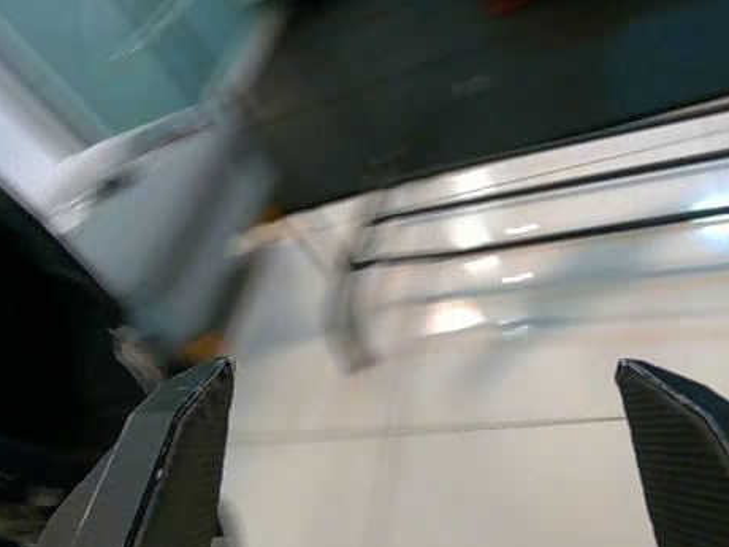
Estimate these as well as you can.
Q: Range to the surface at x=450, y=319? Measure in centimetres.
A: 103
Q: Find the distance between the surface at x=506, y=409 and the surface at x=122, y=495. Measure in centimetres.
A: 84
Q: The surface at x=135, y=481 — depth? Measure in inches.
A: 3
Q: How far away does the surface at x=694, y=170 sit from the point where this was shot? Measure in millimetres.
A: 963
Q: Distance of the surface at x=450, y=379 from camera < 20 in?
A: no
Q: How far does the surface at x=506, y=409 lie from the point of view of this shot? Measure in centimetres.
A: 86
